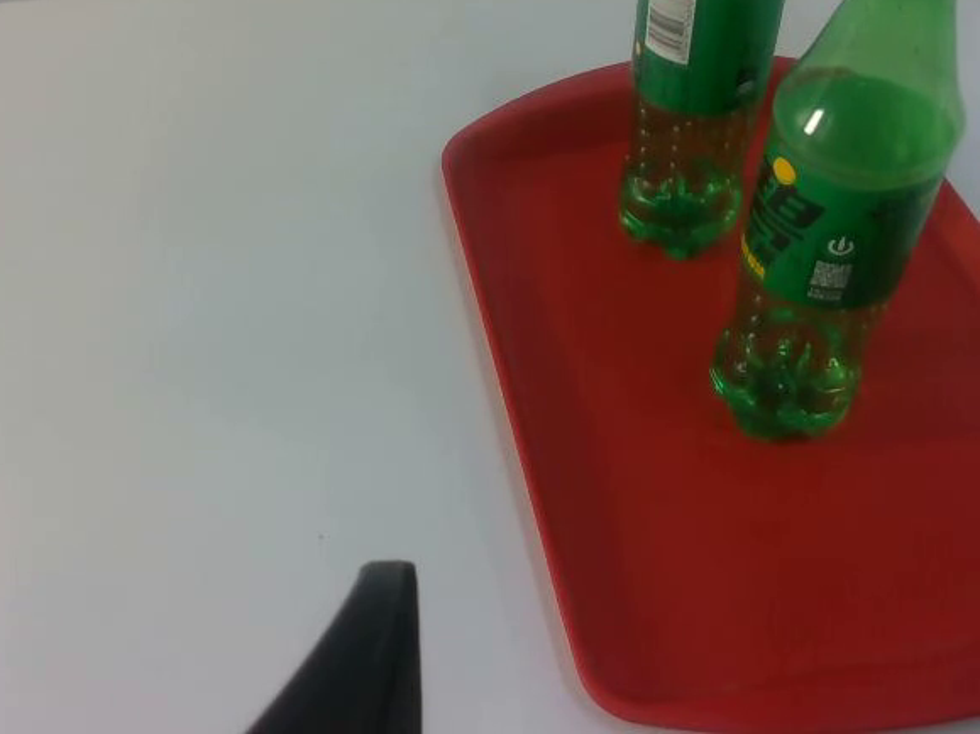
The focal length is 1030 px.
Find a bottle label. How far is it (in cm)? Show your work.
Location: (703, 48)
Opposite edges: (635, 43), (774, 46)
Apparent size = √((774 − 635)² + (46 − 43)²) = 139 px
Physical size ≈ 5.8 cm
Distance from the camera = focal length × physical size ÷ apparent size = 1030 × 5.8 ÷ 139 = 43.0 cm
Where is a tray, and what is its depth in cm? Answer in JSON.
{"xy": [748, 586], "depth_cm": 42.0}
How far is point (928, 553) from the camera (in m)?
0.426
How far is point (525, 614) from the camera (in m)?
0.416
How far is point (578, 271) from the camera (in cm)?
53.6
